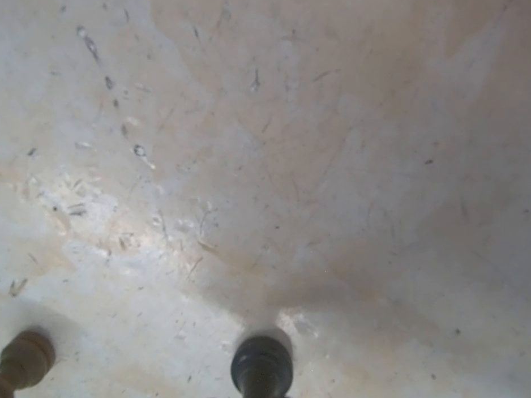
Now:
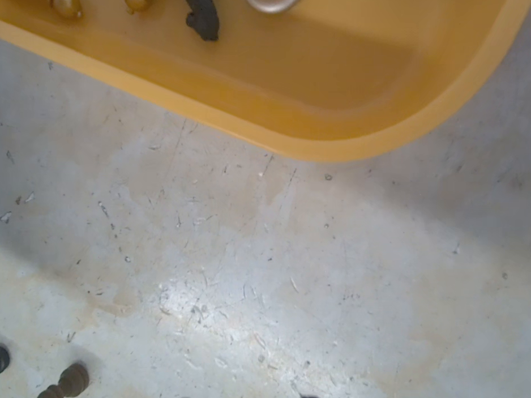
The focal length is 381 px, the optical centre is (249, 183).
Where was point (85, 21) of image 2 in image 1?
out of view
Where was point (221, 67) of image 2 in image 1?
out of view
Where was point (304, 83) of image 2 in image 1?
out of view
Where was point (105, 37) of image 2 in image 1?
out of view
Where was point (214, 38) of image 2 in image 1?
out of view
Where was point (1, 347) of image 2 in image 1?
out of view
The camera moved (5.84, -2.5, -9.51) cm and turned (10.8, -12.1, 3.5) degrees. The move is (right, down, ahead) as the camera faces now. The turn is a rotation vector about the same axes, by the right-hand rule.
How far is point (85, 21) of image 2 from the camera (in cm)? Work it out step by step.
Match in image 1: out of view, so can't triangulate
Estimated depth ≈ 19.5 cm
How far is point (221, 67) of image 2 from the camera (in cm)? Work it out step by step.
Match in image 1: out of view, so can't triangulate
Estimated depth ≈ 17.8 cm
